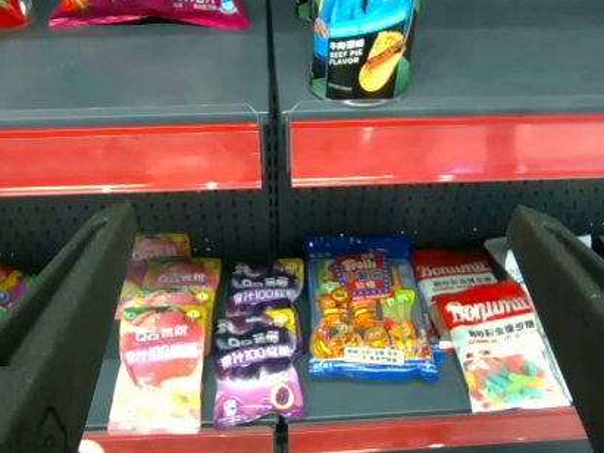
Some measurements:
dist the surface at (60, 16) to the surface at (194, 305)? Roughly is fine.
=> 38 cm
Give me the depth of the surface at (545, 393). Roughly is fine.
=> 59 cm
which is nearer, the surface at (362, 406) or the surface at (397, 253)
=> The surface at (362, 406)
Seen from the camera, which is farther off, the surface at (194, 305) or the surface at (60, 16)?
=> The surface at (194, 305)
